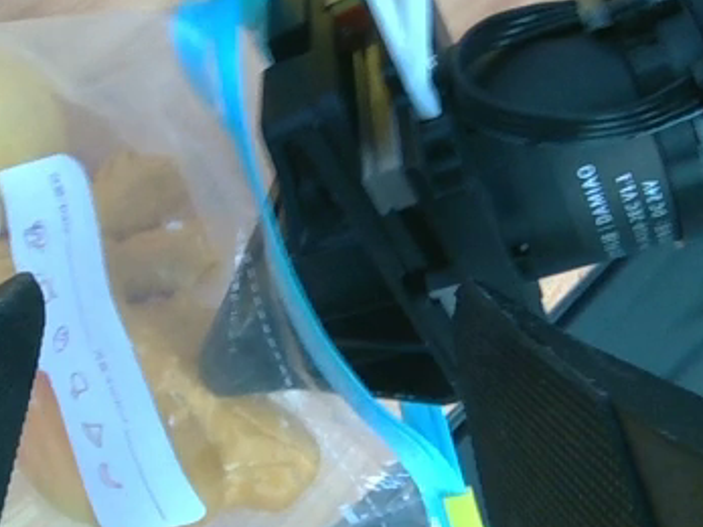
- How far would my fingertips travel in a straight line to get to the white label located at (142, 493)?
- 0.098 m
